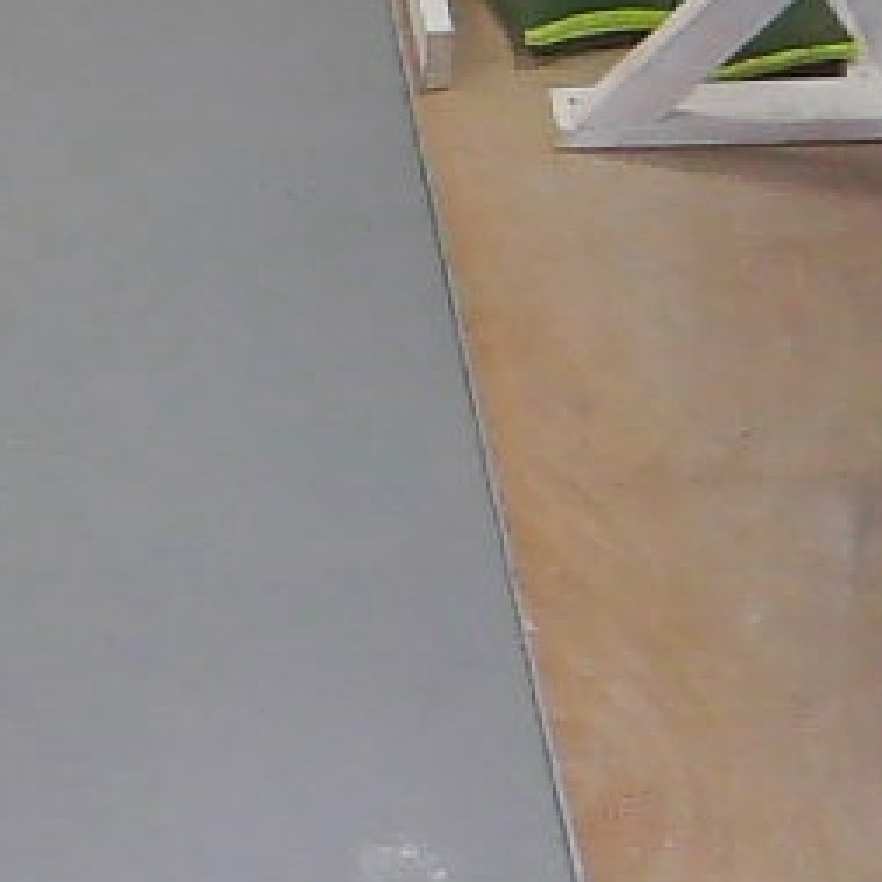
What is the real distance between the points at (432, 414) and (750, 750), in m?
0.474
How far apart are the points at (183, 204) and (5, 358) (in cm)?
30.7
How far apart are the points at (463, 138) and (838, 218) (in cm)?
42.9
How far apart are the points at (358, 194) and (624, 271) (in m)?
0.317
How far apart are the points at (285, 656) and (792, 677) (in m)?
0.454
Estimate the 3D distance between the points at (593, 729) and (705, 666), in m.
0.128
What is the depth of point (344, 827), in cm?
145.5
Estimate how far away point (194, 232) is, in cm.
195.2
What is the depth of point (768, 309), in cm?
184.2
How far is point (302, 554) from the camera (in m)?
1.647
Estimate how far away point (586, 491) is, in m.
1.665
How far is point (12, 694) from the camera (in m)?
1.551
